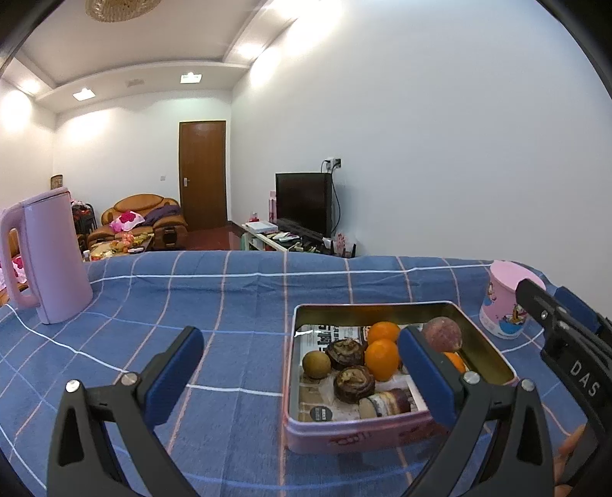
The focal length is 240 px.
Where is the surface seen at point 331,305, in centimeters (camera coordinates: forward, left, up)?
(25.3, -2.9, -6.3)

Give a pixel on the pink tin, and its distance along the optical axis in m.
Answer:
(345,433), 0.112 m

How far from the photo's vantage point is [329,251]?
1488mm

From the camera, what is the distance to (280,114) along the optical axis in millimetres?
2245

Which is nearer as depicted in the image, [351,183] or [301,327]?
[301,327]

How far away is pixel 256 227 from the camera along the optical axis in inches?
84.68

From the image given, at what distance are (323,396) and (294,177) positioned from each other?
182.0 cm

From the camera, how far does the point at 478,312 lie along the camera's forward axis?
296mm

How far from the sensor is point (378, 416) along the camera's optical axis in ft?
0.42

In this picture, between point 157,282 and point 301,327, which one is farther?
point 157,282

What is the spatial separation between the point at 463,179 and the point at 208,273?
1.10 metres

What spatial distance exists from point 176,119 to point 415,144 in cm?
406.1

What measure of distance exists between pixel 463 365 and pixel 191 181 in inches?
174.70

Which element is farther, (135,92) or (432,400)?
(135,92)

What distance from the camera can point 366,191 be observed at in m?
1.44

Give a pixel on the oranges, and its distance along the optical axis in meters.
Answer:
[381, 360], 0.194 meters

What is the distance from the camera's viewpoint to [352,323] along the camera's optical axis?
0.27m

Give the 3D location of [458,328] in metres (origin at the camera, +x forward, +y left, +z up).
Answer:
(0.205, -0.166, -0.083)

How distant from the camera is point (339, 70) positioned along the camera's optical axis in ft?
4.58

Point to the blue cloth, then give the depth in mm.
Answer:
[230, 298], 308 mm
